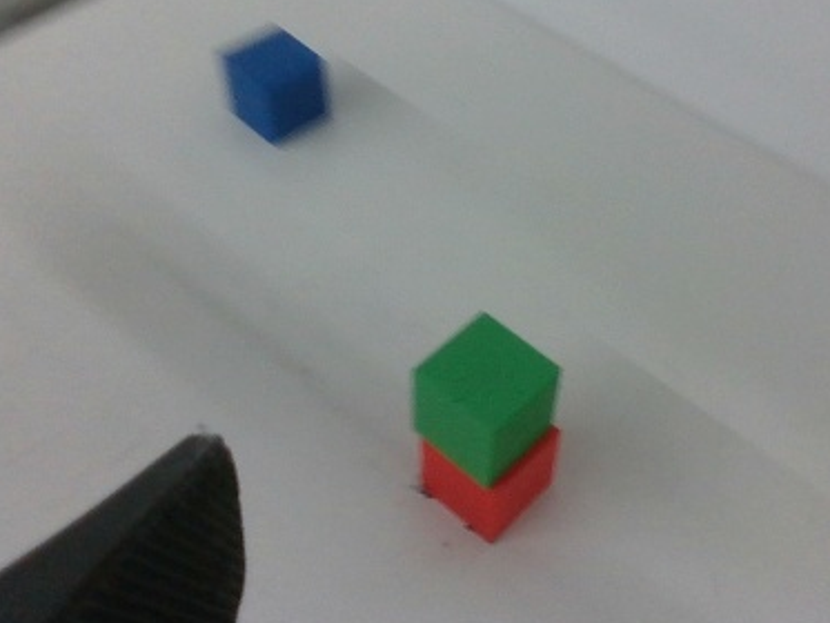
Question: What lateral correction lines the TCP up with the small matte green cube at x=486, y=379, in cm? Count right as positive.
Answer: -1.2

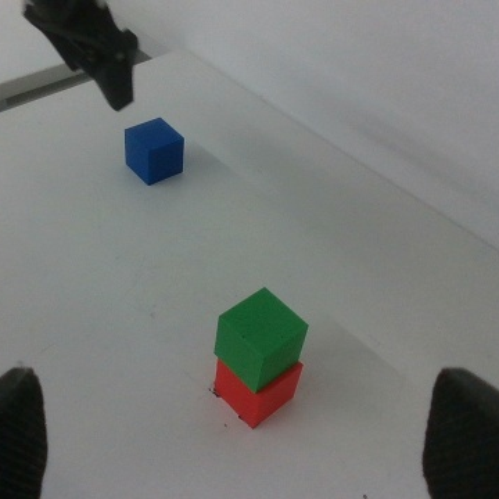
Question: What lateral correction lines the TCP up with the red cube at x=252, y=404, in cm? Count right as positive.
Answer: 3.2

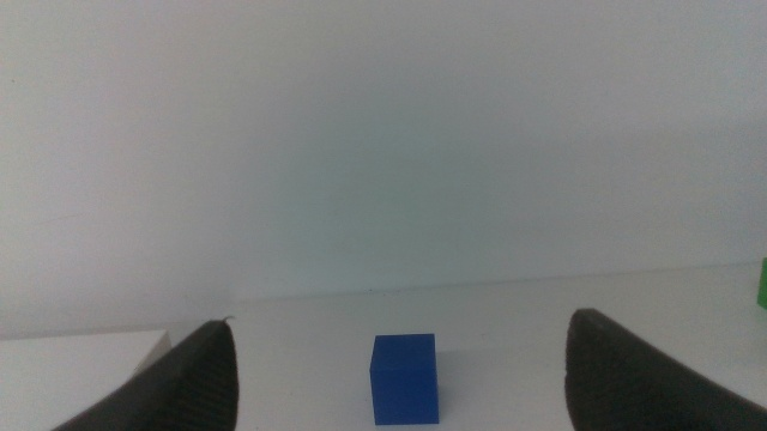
Question: What lateral correction lines the TCP up with the small matte deep-blue cube at x=403, y=363, in cm? Use signs: + is right.
Answer: 1.2

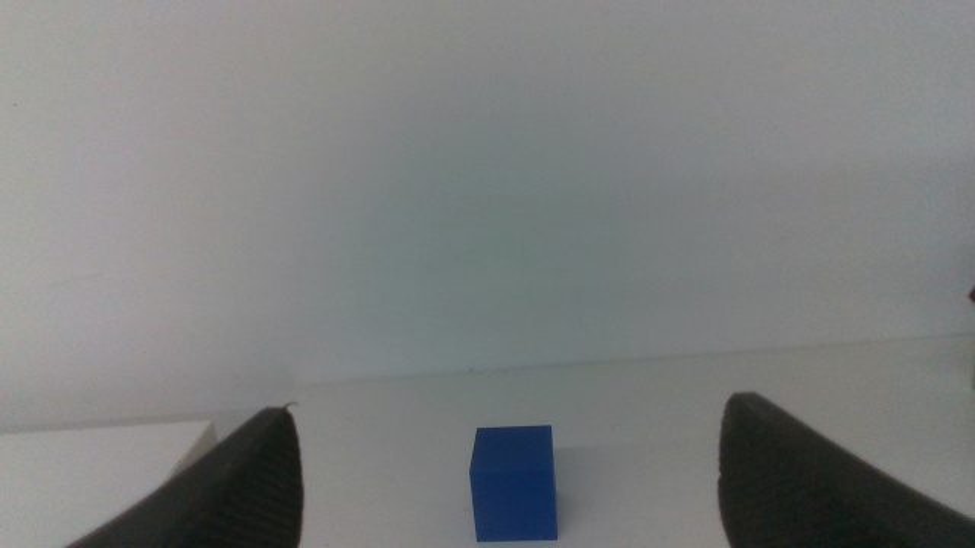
Question: What lateral correction lines the TCP up with the small matte deep-blue cube at x=512, y=458, in cm? Use signs: + is right.
Answer: 1.2

